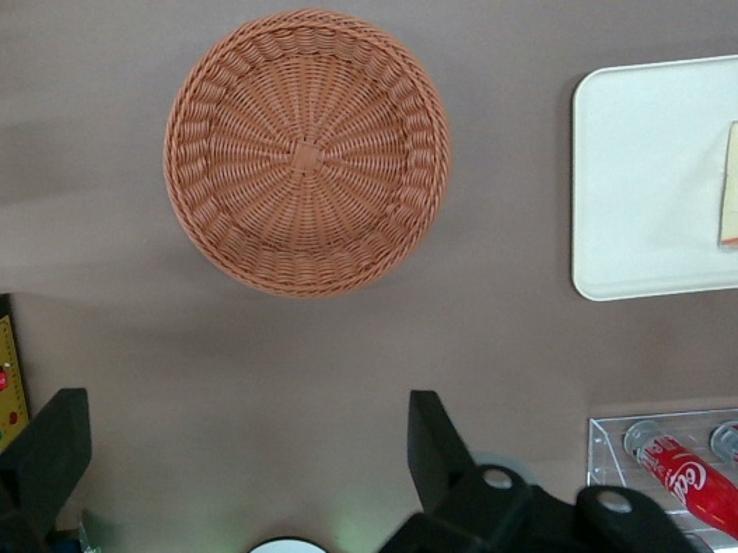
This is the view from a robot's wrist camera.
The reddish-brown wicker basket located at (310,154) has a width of 286 mm.
